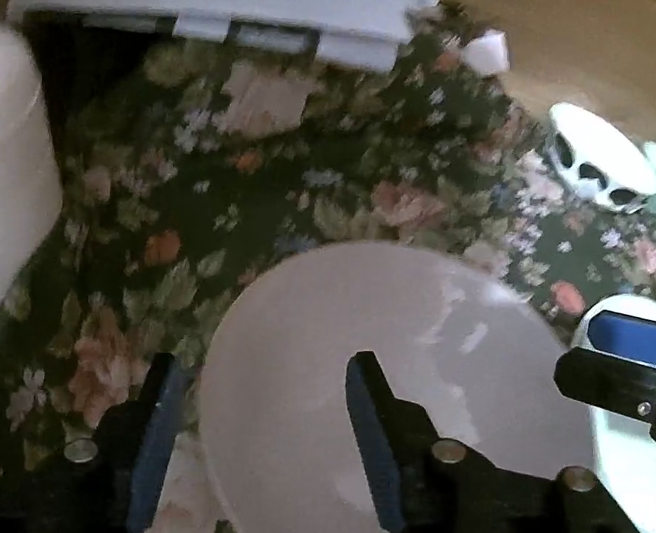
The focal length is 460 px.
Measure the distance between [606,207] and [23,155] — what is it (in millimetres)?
453

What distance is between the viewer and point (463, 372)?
0.658 feet

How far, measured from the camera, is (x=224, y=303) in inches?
8.62

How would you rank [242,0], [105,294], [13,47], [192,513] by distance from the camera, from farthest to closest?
1. [105,294]
2. [242,0]
3. [192,513]
4. [13,47]

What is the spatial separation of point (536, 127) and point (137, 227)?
1.225ft

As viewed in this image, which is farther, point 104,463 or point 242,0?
point 242,0

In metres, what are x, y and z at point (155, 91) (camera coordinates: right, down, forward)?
(-0.095, -0.098, 0.227)

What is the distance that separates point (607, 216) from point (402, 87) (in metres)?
0.253

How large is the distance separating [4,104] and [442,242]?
0.257m

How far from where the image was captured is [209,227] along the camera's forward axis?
0.249m

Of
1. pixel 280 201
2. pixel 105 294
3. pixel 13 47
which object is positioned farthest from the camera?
pixel 280 201

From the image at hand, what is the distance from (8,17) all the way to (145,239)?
14.9 centimetres

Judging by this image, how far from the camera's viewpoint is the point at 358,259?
19.2 cm

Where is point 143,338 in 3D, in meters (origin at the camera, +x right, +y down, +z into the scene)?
(-0.086, 0.034, 0.198)

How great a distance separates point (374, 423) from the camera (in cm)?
9.2

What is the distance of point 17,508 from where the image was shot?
0.186ft

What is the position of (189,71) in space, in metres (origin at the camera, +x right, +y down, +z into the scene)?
(-0.075, -0.109, 0.226)

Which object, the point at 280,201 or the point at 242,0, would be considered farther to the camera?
the point at 280,201

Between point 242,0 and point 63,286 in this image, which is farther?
point 242,0

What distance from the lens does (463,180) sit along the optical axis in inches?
13.29

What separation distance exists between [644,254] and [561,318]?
17.4 cm

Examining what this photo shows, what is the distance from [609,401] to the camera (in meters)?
0.129

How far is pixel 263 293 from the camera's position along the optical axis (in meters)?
0.168
